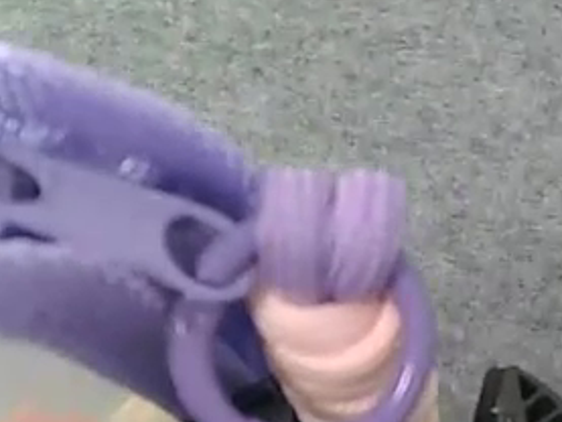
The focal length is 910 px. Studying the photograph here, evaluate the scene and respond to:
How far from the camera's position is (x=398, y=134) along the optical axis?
0.342 metres

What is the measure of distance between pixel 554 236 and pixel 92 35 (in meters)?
0.207

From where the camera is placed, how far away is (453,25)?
0.376 meters

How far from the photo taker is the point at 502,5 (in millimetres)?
380

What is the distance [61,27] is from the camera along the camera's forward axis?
1.294 ft

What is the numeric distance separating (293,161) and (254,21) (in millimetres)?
79

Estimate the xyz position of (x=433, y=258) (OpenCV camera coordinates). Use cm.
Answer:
(5.2, 1.6, 30.7)

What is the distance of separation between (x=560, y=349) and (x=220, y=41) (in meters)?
0.189

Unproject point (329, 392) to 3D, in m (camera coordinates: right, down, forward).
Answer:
(0.005, 0.020, 0.101)

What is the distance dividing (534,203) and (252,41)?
0.137 meters

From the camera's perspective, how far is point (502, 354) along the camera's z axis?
282 millimetres

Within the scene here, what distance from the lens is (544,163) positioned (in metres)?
0.327

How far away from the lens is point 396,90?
0.356m

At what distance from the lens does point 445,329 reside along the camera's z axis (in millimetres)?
290
